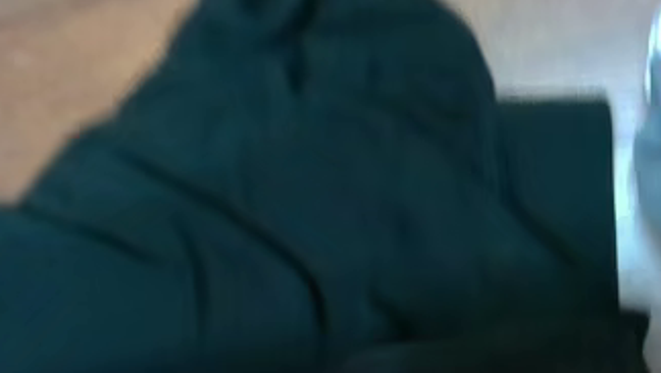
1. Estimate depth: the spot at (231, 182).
431 mm
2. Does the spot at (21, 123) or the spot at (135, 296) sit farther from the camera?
The spot at (21, 123)
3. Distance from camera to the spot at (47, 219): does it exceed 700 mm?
Nope
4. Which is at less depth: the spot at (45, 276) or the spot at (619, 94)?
The spot at (619, 94)
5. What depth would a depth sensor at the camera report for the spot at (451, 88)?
377 mm
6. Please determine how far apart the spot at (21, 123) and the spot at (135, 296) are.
178 mm
